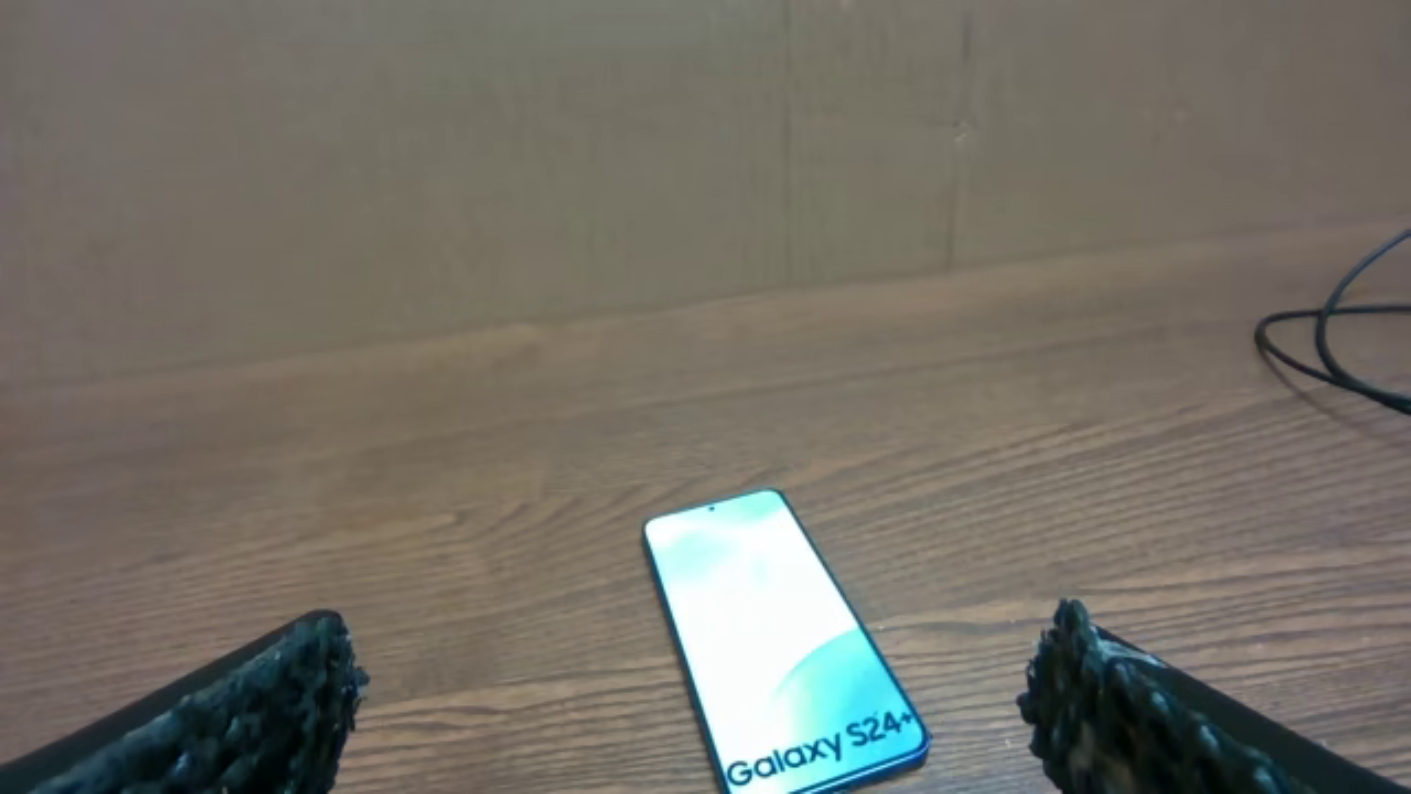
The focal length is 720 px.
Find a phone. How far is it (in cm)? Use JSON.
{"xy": [810, 720], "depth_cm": 25.8}
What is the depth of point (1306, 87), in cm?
60.1
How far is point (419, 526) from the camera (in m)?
0.386
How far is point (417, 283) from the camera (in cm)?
56.4
